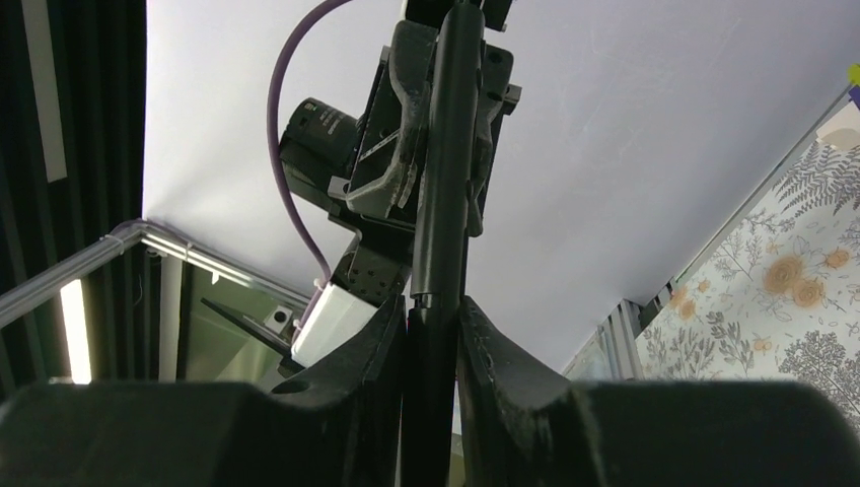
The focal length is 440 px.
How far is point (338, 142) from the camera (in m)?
0.288
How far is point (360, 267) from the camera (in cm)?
34.0
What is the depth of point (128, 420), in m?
0.032
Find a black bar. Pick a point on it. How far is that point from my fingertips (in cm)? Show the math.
Where the fingertips would meet: pixel (431, 302), depth ~ 14.9 cm
Black bar: pixel (440, 225), depth ~ 12.2 cm
Ahead = object depth - fingertip depth = 12.2 - 14.9 = -2.7 cm
Right of the fingertips ~ 0.3 cm
Down from the fingertips ~ -2.5 cm
Straight-line distance = sqrt(ahead**2 + right**2 + down**2) = sqrt((-2.7)**2 + 0.3**2 + (-2.5)**2) = 3.7 cm
